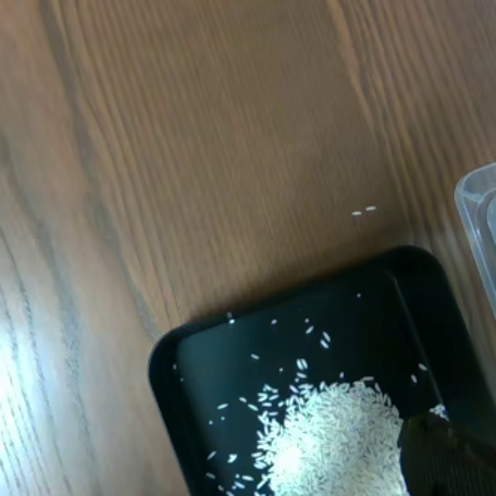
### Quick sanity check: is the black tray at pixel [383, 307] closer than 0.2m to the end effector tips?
no

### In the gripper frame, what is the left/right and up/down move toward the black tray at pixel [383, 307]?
right by 0.131m, down by 0.091m

